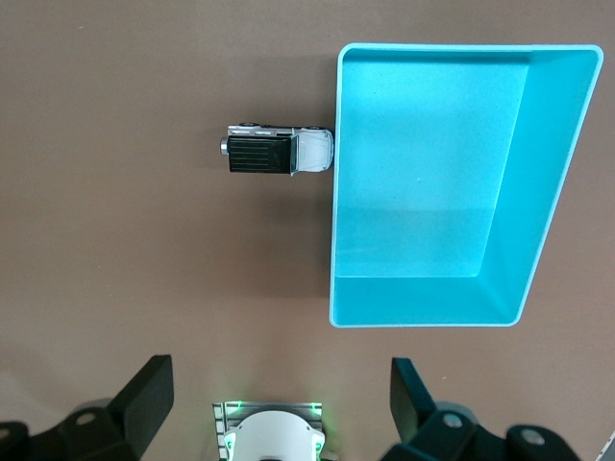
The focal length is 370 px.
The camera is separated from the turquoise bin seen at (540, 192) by 41.2cm.
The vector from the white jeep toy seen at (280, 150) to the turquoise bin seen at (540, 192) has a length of 29.5cm.
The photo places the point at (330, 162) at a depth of 45.1cm.
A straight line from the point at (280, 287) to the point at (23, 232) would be 36.7cm long.
